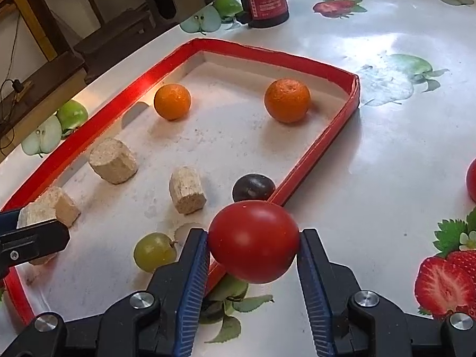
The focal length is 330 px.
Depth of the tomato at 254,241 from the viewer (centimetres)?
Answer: 10.7
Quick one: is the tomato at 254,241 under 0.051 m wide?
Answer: Yes
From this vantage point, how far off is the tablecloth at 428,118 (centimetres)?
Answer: 23.4
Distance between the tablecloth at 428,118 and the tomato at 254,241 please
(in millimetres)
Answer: 199
